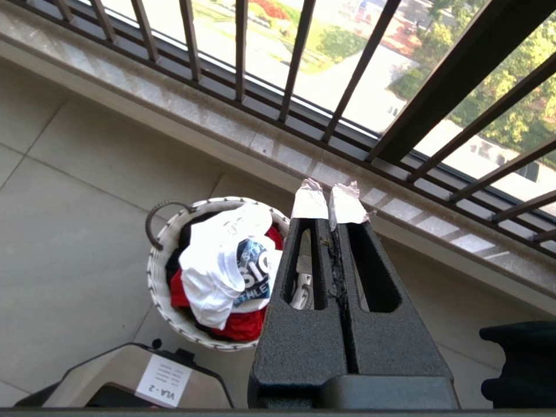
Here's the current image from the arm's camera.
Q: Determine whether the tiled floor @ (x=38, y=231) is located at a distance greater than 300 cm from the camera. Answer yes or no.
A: no
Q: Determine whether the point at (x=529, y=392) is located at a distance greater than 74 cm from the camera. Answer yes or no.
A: no
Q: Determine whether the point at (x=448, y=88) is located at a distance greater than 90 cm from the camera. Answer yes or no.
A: no
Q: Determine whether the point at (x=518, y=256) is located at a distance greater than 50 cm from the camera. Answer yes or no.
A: yes
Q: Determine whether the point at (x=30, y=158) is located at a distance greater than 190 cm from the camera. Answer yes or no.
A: no
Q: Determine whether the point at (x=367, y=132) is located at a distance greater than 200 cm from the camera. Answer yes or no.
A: no
